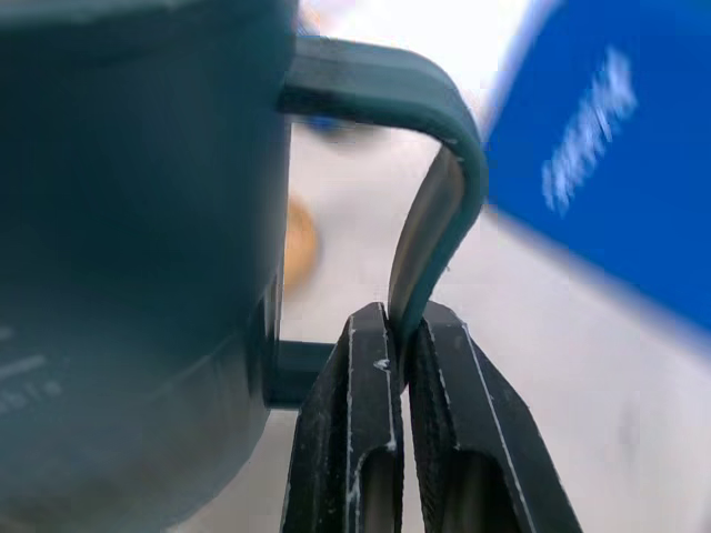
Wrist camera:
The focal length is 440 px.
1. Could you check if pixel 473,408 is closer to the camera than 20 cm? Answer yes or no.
yes
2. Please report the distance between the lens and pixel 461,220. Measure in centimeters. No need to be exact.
6 cm
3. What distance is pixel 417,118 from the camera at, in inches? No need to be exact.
2 in
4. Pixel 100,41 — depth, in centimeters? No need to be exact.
4 cm
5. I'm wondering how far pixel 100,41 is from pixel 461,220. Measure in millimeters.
49 mm
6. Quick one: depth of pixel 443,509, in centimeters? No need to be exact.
6 cm
